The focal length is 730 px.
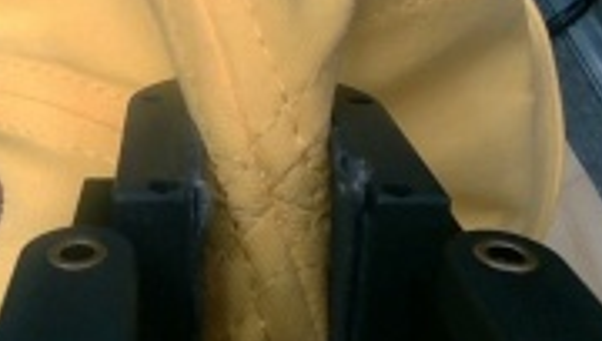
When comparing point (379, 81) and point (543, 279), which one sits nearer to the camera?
point (543, 279)

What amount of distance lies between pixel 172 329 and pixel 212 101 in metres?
0.027

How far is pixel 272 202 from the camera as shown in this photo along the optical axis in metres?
0.090

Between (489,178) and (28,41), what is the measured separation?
3.73 inches

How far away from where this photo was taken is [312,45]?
0.092m

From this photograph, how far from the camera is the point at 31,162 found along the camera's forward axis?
3.88 inches

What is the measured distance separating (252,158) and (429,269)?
0.078ft

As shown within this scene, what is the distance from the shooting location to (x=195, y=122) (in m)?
0.091

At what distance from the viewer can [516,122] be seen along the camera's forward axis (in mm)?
154

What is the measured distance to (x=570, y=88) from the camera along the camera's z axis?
1.376 metres

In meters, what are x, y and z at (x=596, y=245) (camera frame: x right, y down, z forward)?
(0.189, 0.047, 0.518)

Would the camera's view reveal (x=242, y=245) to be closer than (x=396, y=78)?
Yes

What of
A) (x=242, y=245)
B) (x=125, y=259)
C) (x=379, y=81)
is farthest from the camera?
(x=379, y=81)

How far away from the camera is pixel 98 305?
63mm

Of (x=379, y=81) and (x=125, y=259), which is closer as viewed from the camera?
(x=125, y=259)

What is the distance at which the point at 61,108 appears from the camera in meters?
0.101

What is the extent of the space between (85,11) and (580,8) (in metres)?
1.479

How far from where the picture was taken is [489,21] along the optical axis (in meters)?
0.143

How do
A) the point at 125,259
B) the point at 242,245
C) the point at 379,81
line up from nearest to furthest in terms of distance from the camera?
1. the point at 125,259
2. the point at 242,245
3. the point at 379,81

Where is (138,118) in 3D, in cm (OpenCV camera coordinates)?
(-2.1, -0.7, 9.0)

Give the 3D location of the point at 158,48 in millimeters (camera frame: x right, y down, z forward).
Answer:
(-20, -18, 102)

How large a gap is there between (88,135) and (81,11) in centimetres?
1.9

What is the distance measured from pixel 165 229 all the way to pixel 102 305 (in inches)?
0.56
